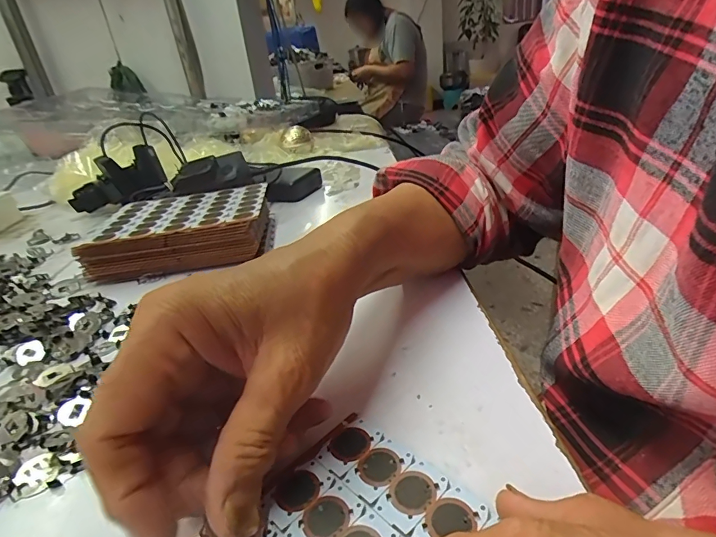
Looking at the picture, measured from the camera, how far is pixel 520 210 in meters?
0.315

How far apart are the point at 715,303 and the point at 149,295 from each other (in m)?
0.193

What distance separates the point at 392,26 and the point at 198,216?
7.543 ft

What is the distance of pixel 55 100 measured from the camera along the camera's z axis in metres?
0.873

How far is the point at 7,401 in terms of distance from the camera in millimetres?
248

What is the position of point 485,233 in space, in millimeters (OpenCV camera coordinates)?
(89, -25, 306)

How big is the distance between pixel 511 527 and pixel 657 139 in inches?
6.57

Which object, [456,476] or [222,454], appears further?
[456,476]

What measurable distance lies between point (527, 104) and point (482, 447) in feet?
0.698

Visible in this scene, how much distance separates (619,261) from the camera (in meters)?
0.207

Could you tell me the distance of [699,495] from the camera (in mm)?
166

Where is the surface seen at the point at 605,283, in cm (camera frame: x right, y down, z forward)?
(12.0, 0.8, 21.2)

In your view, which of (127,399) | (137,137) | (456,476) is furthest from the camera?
(137,137)

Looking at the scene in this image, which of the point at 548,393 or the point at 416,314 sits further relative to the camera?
the point at 416,314

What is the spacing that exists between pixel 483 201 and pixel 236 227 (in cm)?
20.4

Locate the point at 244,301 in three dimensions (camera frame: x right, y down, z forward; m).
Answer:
(-0.043, 0.013, 0.167)

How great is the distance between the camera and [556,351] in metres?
0.233

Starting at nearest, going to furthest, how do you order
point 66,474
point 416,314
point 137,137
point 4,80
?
point 66,474 < point 416,314 < point 137,137 < point 4,80

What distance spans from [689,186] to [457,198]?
5.54 inches

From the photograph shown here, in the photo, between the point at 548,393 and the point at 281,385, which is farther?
the point at 548,393

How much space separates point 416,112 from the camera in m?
2.733

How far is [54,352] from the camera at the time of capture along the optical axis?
0.292 metres

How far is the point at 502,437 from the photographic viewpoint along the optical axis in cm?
19.4
